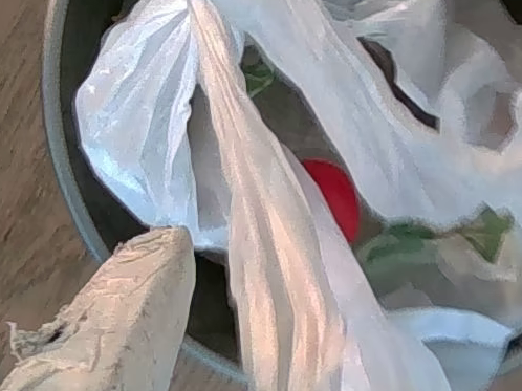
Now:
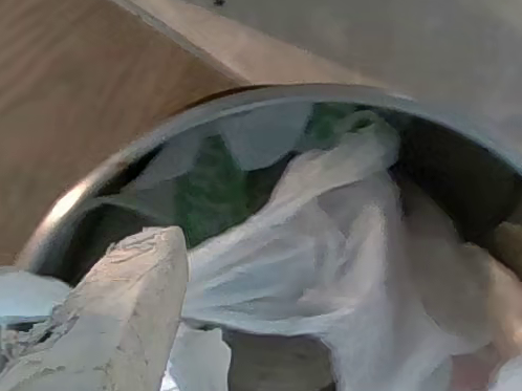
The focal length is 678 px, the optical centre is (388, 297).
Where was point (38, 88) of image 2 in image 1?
out of view
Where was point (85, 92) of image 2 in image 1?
out of view
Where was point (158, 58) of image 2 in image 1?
out of view
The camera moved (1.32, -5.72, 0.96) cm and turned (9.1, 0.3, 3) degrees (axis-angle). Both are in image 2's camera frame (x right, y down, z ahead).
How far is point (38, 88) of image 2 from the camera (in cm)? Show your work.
Match in image 1: out of view, so can't triangulate
Estimated depth ≈ 44.6 cm
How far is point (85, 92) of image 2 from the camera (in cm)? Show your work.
Match in image 1: out of view, so can't triangulate
Estimated depth ≈ 45.3 cm
